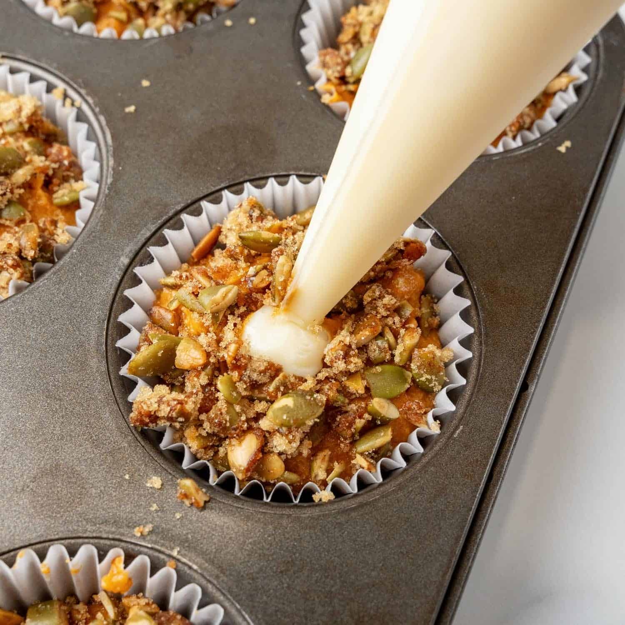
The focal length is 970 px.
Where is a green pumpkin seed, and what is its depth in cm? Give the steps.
Location: (293, 410)
Edge pixels: (266, 415), (322, 405)
Span in the image = √((322 − 266)² + (415 − 405)²) = 57 px
Real span ≈ 1.0 cm
Depth = focal length × real span / span in the image = 970 × 1.0 / 57 = 17.0 cm
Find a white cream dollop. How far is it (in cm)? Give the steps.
Location: (286, 341)
Edge pixels: (246, 321), (321, 359)
Span in the image = √((321 − 246)² + (359 − 321)²) = 84 px
Real span ≈ 1.6 cm
Depth = focal length × real span / span in the image = 970 × 1.6 / 84 = 18.5 cm
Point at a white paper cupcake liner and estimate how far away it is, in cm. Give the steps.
Location: (284, 208)
Edge pixels: (137, 268), (464, 383)
Span in the image = √((464 − 137)² + (383 − 268)²) = 347 px
Real span ≈ 7.1 cm
Depth = focal length × real span / span in the image = 970 × 7.1 / 347 = 19.8 cm
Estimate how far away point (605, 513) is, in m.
0.21
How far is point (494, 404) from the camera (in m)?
0.19
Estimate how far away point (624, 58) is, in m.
0.23
